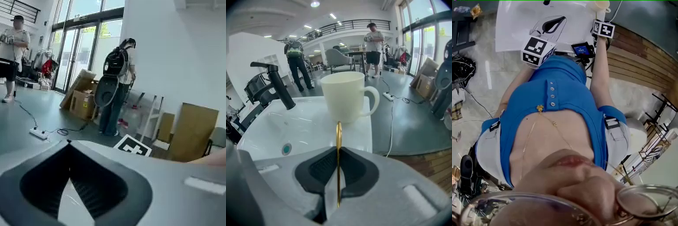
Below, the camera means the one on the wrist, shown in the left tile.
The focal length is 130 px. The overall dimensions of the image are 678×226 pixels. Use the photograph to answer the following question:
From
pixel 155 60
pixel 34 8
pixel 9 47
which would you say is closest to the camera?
pixel 9 47

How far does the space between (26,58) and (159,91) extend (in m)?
5.521

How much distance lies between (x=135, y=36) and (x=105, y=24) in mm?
1295

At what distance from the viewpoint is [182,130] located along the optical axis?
2.301 m

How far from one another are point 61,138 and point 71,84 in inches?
112.64

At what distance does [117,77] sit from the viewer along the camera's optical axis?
1.658 m

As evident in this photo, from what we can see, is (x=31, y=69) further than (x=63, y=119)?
Yes

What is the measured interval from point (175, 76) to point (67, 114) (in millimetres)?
2082

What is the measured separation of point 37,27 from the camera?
170.77 inches

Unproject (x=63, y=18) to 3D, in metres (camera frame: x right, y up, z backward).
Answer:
(-1.752, 3.699, -3.993)

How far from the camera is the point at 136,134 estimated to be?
225.5cm

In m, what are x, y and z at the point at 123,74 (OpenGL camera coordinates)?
(0.147, 0.486, -1.667)

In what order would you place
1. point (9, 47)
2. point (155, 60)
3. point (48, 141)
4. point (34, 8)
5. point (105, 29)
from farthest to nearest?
1. point (34, 8)
2. point (105, 29)
3. point (155, 60)
4. point (9, 47)
5. point (48, 141)

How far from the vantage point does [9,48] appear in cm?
158.7

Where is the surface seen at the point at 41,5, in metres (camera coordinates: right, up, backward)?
(-3.086, 4.992, -4.084)

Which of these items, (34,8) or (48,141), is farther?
(34,8)

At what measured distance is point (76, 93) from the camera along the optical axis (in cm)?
251.3

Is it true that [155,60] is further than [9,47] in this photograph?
Yes

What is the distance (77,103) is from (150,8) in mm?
2513

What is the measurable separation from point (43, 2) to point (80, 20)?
9.694 feet

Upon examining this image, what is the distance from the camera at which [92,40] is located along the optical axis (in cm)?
346.7

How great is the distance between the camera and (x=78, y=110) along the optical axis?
2.507 m

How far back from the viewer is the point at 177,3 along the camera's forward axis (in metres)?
1.869
